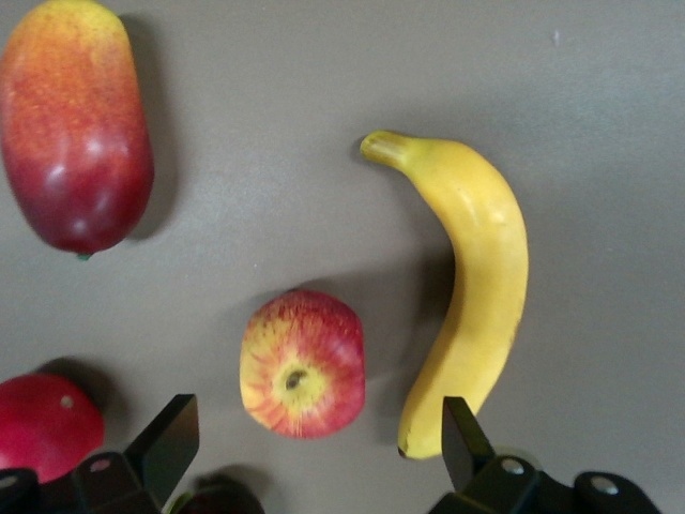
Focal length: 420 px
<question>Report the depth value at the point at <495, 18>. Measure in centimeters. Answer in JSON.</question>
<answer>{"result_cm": 22.0}</answer>
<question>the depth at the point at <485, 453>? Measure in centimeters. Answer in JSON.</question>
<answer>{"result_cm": 11.5}</answer>
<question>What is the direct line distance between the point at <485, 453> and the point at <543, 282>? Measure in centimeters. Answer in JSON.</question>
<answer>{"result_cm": 16.1}</answer>
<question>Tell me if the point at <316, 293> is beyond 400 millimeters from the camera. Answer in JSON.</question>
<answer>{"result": false}</answer>
